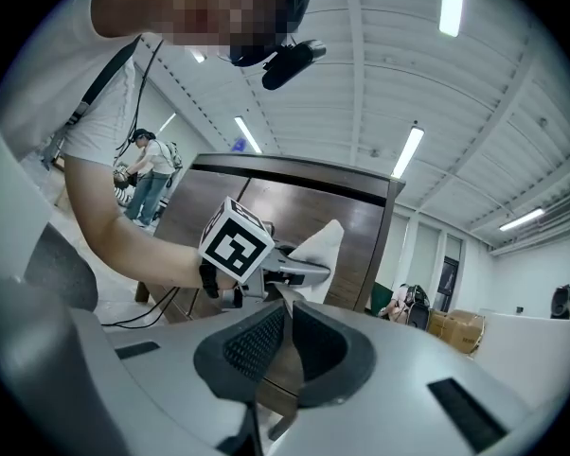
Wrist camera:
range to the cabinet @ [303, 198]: 0.345 m
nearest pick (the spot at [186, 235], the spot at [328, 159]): the spot at [186, 235]
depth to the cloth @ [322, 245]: 0.225 m
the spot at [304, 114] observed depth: 2.259 m
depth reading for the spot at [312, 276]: 0.207 m
